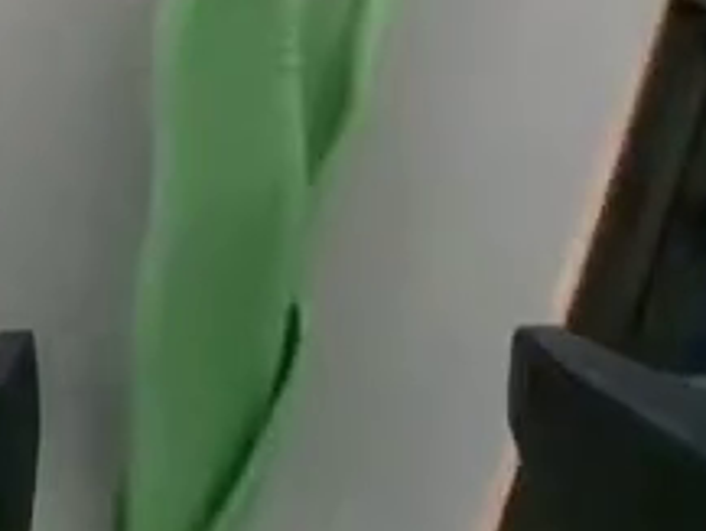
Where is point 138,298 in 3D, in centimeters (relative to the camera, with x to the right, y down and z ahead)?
(-2.2, 0.3, 10.4)

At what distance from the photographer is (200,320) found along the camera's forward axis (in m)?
0.106

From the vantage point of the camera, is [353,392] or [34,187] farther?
[353,392]

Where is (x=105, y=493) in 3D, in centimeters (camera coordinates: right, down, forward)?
(-2.8, 2.5, 11.6)

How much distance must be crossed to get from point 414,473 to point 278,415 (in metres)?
0.031

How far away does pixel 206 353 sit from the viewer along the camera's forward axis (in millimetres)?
108

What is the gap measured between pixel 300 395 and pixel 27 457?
39 mm

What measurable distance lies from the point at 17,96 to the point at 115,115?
0.035 ft

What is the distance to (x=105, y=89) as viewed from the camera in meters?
0.108

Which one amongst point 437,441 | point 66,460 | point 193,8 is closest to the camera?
point 193,8

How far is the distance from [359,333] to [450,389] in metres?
0.016

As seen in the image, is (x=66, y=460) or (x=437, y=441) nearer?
(x=66, y=460)

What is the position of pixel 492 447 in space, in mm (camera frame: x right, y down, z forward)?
(17, 24, 144)

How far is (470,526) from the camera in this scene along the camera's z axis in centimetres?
14.4

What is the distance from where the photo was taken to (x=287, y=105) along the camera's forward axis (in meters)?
0.101

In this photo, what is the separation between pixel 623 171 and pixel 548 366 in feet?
0.182

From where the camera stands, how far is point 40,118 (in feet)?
0.344

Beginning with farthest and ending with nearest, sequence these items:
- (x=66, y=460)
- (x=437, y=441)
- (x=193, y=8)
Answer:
(x=437, y=441), (x=66, y=460), (x=193, y=8)

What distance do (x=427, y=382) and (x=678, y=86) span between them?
5.5 cm

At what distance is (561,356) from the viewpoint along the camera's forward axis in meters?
0.101

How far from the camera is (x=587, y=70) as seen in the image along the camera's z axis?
0.142 meters

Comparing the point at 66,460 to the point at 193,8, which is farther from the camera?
the point at 66,460

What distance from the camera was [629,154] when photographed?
0.150 meters
